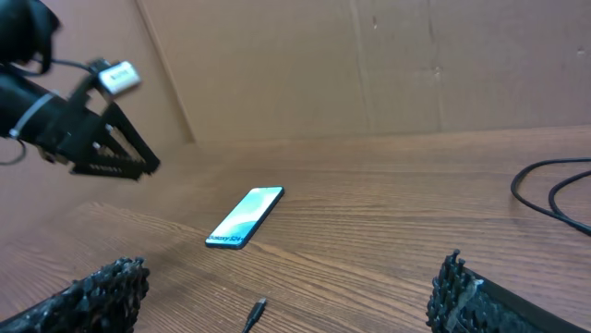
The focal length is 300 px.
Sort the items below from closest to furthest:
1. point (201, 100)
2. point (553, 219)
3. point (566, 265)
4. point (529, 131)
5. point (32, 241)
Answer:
point (566, 265), point (553, 219), point (529, 131), point (32, 241), point (201, 100)

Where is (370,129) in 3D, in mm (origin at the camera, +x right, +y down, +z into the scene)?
(174, -81, 673)

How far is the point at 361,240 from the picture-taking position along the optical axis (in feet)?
1.251

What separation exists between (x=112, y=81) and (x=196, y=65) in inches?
24.59

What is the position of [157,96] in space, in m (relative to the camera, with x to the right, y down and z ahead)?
(-0.484, -0.244, 1.064)

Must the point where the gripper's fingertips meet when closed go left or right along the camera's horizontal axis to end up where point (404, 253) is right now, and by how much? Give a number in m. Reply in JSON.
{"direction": "right", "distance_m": 0.126}

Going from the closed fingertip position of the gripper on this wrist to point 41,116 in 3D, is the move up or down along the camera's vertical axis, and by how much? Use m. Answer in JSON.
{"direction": "up", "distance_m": 0.082}

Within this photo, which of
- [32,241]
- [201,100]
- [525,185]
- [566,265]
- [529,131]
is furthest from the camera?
[201,100]

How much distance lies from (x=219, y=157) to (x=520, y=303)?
0.837 metres

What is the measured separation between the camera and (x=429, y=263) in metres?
0.317

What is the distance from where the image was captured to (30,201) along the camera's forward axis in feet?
2.647

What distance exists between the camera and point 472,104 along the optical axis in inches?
21.12

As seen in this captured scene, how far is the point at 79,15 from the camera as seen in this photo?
88.1 cm

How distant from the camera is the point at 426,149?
0.541 meters

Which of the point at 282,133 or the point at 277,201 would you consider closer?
the point at 277,201

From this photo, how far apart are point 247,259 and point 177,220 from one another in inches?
9.40

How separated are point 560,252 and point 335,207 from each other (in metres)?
0.261

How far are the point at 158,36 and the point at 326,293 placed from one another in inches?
38.34

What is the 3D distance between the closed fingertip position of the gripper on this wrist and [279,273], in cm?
29.4

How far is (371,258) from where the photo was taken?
1.139 ft

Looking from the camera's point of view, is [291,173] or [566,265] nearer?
[566,265]

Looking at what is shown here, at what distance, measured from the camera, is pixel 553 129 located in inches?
18.64

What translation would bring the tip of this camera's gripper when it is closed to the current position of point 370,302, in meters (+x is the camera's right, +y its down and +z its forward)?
(0.077, 0.101, 0.200)

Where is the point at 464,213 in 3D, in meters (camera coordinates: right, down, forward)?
(0.211, 0.059, 0.368)

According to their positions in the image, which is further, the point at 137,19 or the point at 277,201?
the point at 137,19

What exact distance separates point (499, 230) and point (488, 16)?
34.9cm

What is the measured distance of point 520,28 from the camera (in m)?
0.455
